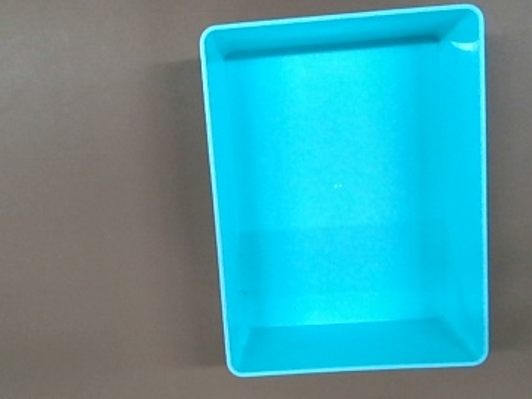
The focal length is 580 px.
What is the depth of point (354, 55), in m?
0.598
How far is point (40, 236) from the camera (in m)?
0.646
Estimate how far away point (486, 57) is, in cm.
59.0
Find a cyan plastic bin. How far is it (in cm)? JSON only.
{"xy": [347, 134], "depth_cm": 61.0}
